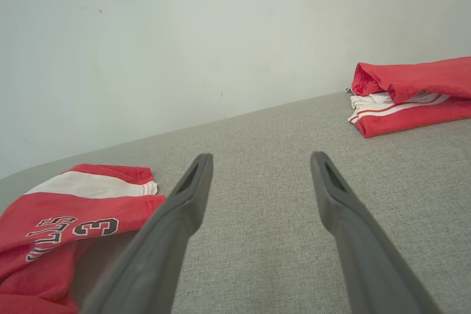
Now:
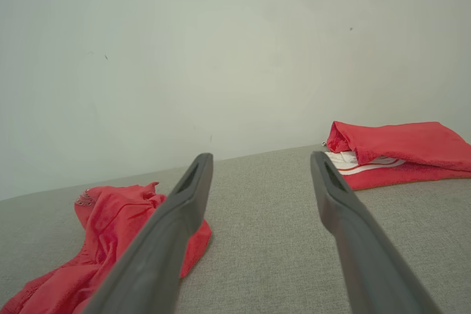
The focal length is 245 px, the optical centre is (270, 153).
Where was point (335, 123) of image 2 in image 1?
[360, 65]
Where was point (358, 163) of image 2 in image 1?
[393, 102]
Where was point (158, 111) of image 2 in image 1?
[162, 68]
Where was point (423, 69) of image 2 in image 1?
[456, 0]
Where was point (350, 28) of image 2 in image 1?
out of view
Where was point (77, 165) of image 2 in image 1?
[85, 133]
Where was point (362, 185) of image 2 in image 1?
[399, 126]
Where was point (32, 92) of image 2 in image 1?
[27, 57]
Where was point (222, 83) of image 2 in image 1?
[229, 31]
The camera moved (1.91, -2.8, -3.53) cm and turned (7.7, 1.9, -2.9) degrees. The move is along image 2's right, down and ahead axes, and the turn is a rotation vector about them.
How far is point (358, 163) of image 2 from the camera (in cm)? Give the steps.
In image 1: (393, 102)
Lens distortion: small
Corrected for the turn = (393, 102) rotated by (-7.7, -1.9, 2.9) degrees = (383, 142)
Disparity in x = 383 - 358 = 25 px
Pixels from centre = 383 - 270 = 113 px
Depth = (focal length · move right - pixels from centre · move ahead) / disparity = (245 · 1.91 - 113 · (-3.53)) / 25 = (467.95 - (-398.89)) / 25 = 866.84 / 25 = 34.7 cm
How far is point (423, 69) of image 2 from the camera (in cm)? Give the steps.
In image 1: (456, 0)
Lens distortion: too large to triangulate
Depth by eye ≈ 58.1 cm
